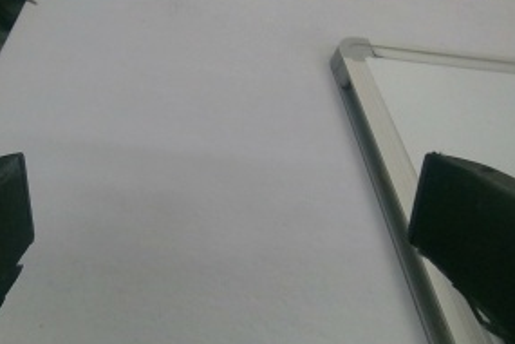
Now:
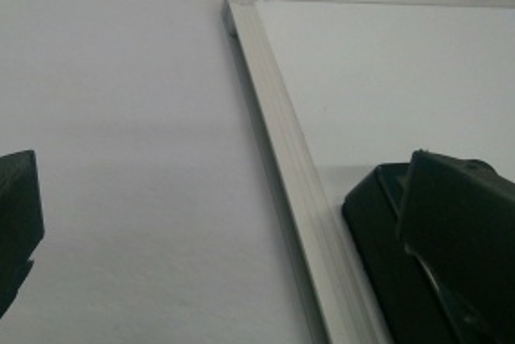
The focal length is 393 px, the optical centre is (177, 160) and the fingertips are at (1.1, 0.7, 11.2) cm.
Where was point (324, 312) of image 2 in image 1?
[455, 341]
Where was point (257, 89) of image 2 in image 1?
[376, 139]
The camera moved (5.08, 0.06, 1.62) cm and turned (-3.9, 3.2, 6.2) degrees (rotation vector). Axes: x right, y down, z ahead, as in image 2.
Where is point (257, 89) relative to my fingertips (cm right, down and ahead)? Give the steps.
In image 1: (376, 139)
Lens distortion: small
Without the rotation = (376, 139) rotated by (3.9, -3.2, -6.2) degrees = (346, 93)
Disparity in x = 346 - 257 = 89 px
Pixels from centre = 346 - 177 = 169 px
Depth = (focal length * move right - pixels from centre * move ahead) / disparity = (393 * 5.08 - 169 * 1.62) / 89 = (1996.44 - 273.78) / 89 = 1722.66 / 89 = 19.4 cm
Right of the camera = (x - centre x) * depth / focal length = (257 - 177) * 19.4 / 393 = 3.9 cm
Down from the camera = (y - centre y) * depth / focal length = (89 - 160) * 19.4 / 393 = -3.5 cm
Offset = (right, down, depth) - fingertips = (3.9, -3.5, 19.4) - (1.1, 0.7, 11.2) = (2.8, -4.2, 8.2) cm
Is that point where the fingertips would close? no
